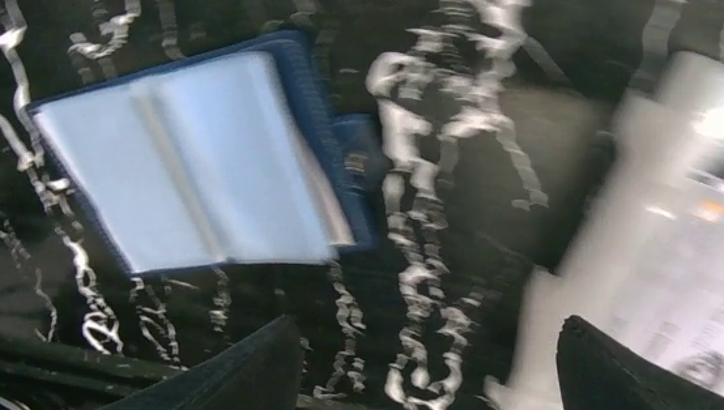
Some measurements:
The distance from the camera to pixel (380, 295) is 29.8 centimetres.
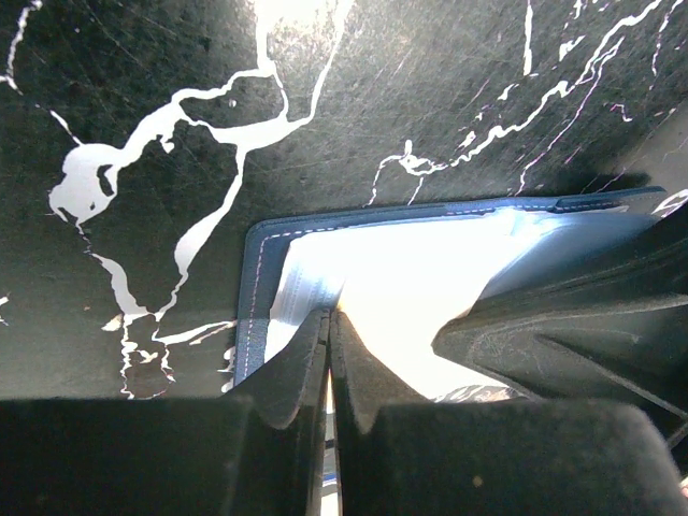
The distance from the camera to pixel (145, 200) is 9.7 centimetres.
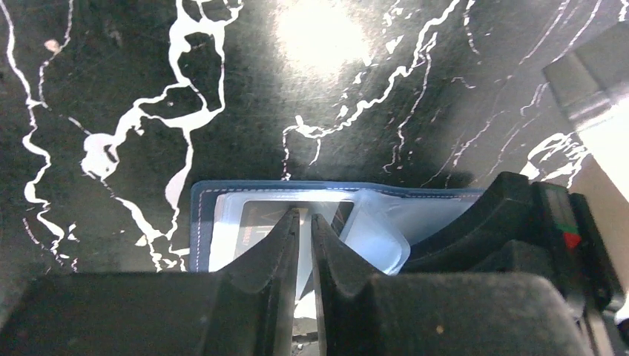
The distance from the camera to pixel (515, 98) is 14.5 centimetres.
